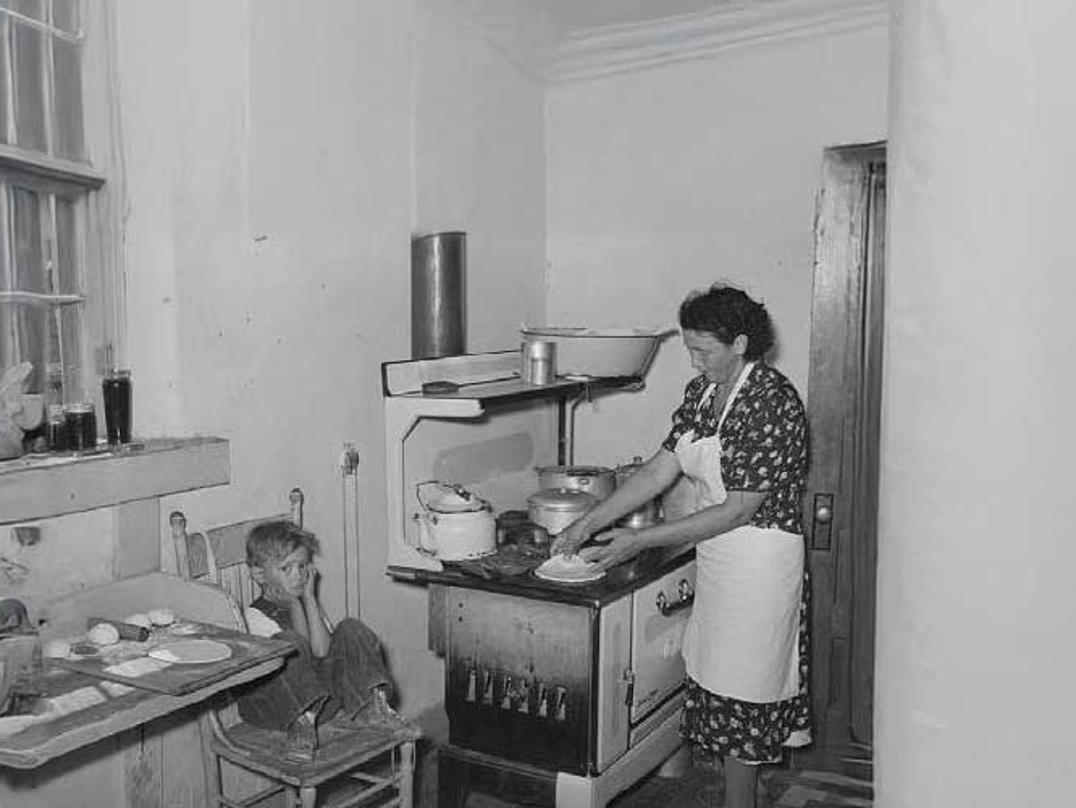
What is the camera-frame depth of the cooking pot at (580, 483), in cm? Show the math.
Opposite edges: (537, 481), (615, 481)
Actual span across the line of sight ≈ 25.2 cm
Span in the image = 615 - 537 = 78 px
Focal length ≈ 1170 px
Distance = focal length × actual span / span in the image = 1170 × 25.2 / 78 = 378.0 cm
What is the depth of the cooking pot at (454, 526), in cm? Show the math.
Opposite edges: (410, 521), (496, 521)
Actual span across the line of sight ≈ 25.1 cm
Span in the image = 496 - 410 = 86 px
Distance = focal length × actual span / span in the image = 1170 × 25.1 / 86 = 341.5 cm
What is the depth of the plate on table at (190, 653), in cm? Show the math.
Opposite edges: (147, 651), (234, 651)
Actual span across the line of sight ≈ 16.8 cm
Span in the image = 234 - 147 = 87 px
Distance = focal length × actual span / span in the image = 1170 × 16.8 / 87 = 225.9 cm
